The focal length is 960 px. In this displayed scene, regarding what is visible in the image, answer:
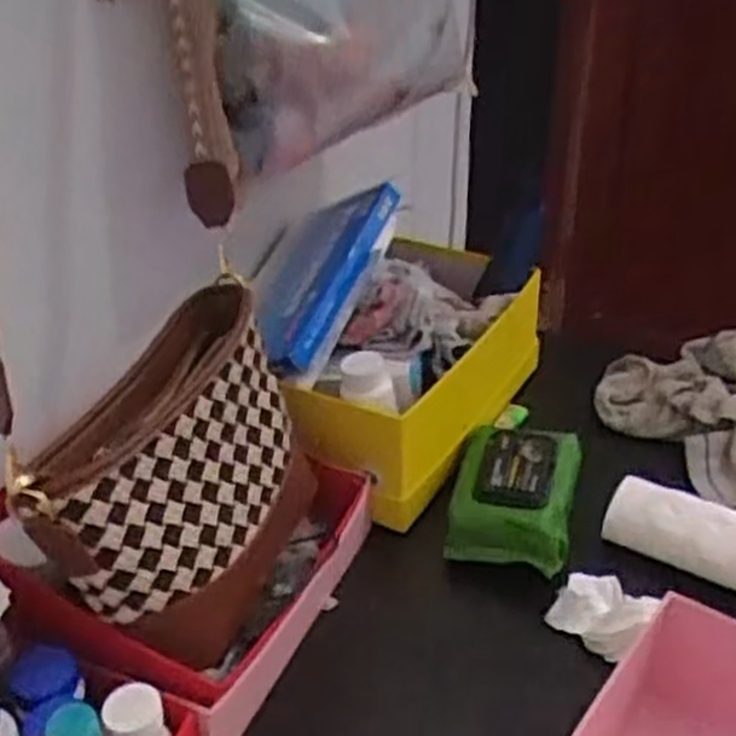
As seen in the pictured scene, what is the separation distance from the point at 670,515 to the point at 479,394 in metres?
0.209

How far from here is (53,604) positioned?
2.098ft

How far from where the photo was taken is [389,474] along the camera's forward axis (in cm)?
79.7

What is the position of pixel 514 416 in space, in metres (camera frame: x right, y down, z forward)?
(0.143, 0.047, 0.939)

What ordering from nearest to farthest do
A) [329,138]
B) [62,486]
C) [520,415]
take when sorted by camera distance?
[62,486] → [329,138] → [520,415]

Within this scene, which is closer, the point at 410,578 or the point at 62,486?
the point at 62,486

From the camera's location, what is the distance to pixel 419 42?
33.67 inches

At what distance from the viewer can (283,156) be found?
0.771 m

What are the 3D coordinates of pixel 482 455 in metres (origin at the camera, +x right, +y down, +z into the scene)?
(0.098, 0.074, 0.814)

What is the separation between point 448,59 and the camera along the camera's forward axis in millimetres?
910

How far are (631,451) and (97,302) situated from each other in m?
0.509

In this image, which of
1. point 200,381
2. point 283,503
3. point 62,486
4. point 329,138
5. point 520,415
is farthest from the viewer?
point 520,415

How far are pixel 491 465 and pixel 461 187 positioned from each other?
49.2 centimetres

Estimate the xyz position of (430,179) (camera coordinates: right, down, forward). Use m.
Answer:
(0.072, -0.217, 1.093)

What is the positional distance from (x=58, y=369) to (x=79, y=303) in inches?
2.35

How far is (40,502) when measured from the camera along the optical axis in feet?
1.816

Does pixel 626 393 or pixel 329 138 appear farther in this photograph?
pixel 626 393

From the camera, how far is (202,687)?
0.621 meters

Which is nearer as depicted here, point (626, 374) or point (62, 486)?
point (62, 486)

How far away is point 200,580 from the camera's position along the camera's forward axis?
63.2 cm

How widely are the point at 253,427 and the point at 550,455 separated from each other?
275 millimetres

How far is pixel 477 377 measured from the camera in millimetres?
863

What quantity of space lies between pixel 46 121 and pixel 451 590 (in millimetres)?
503
